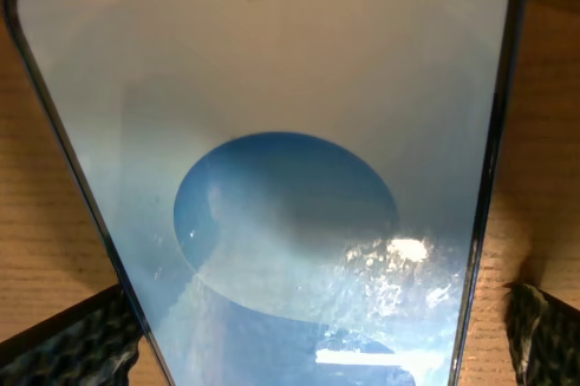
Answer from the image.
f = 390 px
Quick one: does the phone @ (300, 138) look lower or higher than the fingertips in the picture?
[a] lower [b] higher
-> [b]
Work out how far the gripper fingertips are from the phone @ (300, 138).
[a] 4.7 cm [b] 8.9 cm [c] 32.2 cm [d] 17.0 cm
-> [a]
